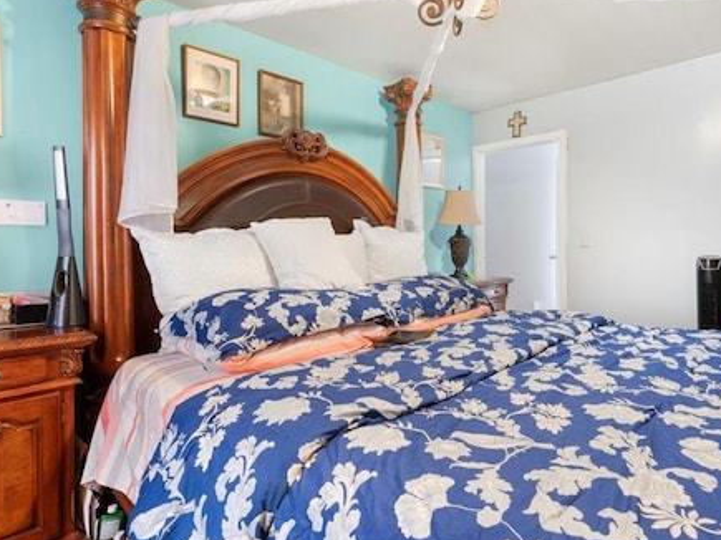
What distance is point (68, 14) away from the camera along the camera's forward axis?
2103 mm

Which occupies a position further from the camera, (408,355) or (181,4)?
(181,4)

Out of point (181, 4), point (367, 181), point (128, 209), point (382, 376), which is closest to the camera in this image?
point (382, 376)

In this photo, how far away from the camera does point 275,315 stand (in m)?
1.74

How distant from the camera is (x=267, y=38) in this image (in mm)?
2807

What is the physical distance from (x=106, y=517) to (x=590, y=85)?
404 centimetres

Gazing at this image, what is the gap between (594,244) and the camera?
3.65 m

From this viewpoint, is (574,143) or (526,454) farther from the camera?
(574,143)

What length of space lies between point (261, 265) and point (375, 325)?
608 millimetres

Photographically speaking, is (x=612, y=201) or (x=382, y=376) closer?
(x=382, y=376)

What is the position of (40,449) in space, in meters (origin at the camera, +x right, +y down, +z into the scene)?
(-1.08, 0.60, 1.74)

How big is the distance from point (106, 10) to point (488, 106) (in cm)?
321

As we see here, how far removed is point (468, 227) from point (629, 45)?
1964mm

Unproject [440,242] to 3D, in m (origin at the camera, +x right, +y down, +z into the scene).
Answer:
(0.73, -0.25, 4.12)

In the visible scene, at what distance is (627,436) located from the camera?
1.01m

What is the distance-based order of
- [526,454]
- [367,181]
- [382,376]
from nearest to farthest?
1. [526,454]
2. [382,376]
3. [367,181]

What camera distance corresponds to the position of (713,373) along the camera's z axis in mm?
1433

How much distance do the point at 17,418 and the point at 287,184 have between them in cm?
159

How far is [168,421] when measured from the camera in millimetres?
1452

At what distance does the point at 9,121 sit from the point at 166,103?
0.65 meters

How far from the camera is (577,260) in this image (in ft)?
12.3

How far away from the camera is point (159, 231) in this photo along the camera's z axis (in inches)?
80.3

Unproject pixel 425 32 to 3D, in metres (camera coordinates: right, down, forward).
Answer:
(0.39, -1.41, 2.66)
